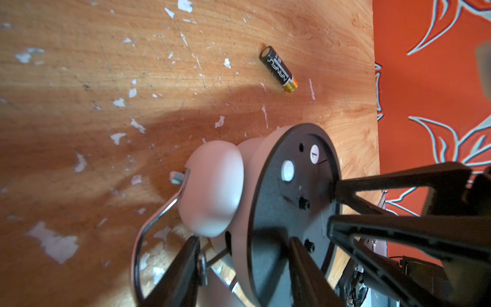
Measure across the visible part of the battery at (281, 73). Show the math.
Real size ≈ 5.0 cm
Edges: (263, 50), (295, 90)
Size in the image = √((295 − 263)² + (90 − 50)²) = 51 px
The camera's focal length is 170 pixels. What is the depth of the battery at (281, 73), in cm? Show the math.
Depth = focal length × real size / size in the image = 170 × 5.0 / 51 = 16.7 cm
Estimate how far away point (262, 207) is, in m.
0.09
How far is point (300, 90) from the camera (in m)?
0.21
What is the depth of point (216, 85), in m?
0.13
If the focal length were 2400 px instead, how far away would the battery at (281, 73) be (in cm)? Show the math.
Depth = focal length × real size / size in the image = 2400 × 5.0 / 51 = 235.3 cm
